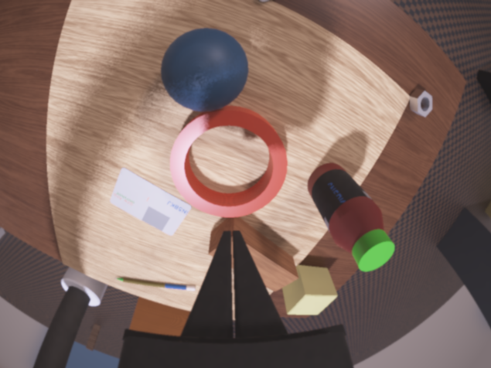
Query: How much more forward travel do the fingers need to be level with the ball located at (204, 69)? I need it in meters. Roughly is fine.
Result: About 0.03m
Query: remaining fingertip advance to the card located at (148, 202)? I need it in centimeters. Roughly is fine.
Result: About 9cm
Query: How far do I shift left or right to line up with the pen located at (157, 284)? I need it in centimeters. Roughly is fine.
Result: 12cm left
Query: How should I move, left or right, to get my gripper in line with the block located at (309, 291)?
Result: Right
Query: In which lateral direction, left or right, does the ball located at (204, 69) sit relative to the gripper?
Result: Left
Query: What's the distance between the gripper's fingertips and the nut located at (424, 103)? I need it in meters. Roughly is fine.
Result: About 0.25m
